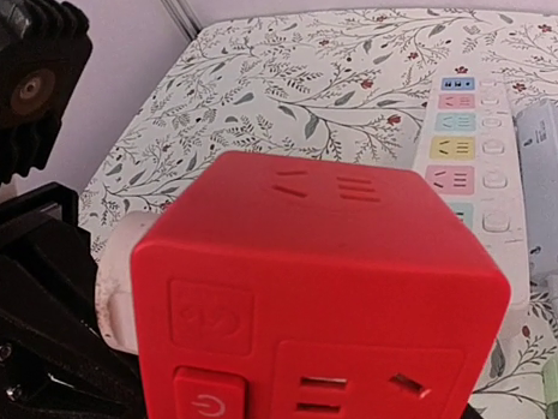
Check whether the distance from the camera to the surface at (321, 77) is below 30 inches. Reply YES or NO.

YES

Estimate the distance from the camera to the surface at (516, 253). Use inches. Tell me briefly.

7.4 inches or so.

Work out whether the surface at (201, 352) or the surface at (307, 148) is the more distant one. Tell me briefly.

The surface at (307, 148) is more distant.

